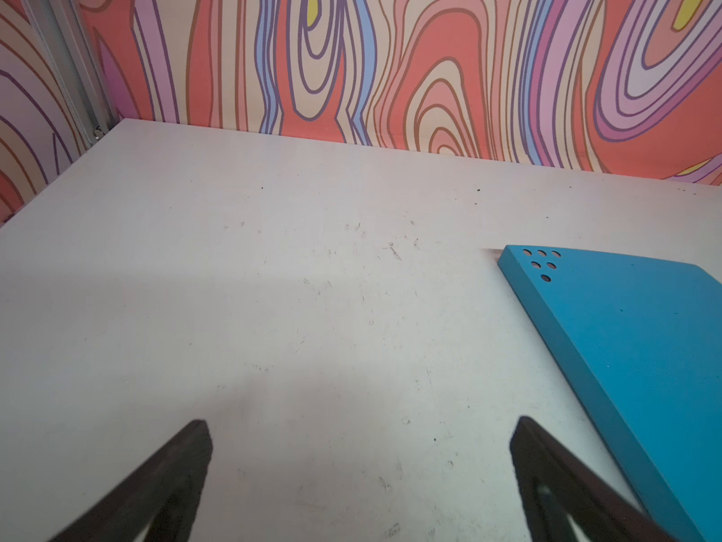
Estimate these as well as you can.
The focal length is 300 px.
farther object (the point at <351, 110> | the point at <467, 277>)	the point at <351, 110>
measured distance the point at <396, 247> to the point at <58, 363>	23.9 centimeters
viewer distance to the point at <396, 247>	27.8 centimeters
